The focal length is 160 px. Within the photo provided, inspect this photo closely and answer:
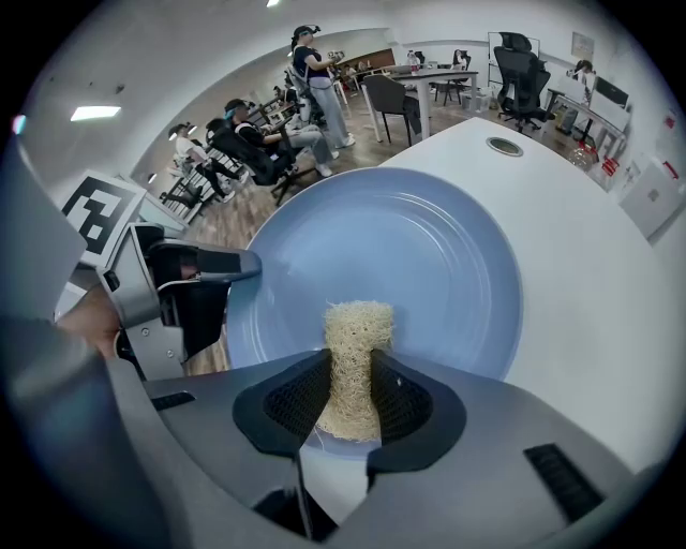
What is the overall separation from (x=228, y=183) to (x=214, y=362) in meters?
3.441

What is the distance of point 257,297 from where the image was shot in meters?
0.160

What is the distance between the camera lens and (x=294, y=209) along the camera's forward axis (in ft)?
0.586

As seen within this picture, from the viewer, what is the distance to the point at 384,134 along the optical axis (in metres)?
1.708

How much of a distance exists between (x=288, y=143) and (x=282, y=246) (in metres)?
1.576

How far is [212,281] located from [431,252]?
188 millimetres

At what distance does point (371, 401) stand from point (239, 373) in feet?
0.283

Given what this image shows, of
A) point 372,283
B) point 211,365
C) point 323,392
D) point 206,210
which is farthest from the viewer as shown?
point 206,210

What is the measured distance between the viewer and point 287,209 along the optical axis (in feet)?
0.581

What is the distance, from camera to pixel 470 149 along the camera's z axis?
18.1 cm

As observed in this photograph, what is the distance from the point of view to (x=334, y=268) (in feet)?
0.530

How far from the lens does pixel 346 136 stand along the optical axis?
72.77 inches

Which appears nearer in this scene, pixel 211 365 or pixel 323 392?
pixel 323 392

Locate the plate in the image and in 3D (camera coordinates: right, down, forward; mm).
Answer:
(429, 258), at (68, -13, 134)

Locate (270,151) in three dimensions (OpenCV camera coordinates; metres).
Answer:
(-0.762, -1.145, 1.223)

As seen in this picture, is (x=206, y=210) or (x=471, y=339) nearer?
(x=471, y=339)

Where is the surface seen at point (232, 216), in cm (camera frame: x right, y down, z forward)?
(-186.4, -89.4, 212.0)

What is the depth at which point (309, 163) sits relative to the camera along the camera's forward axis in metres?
1.951
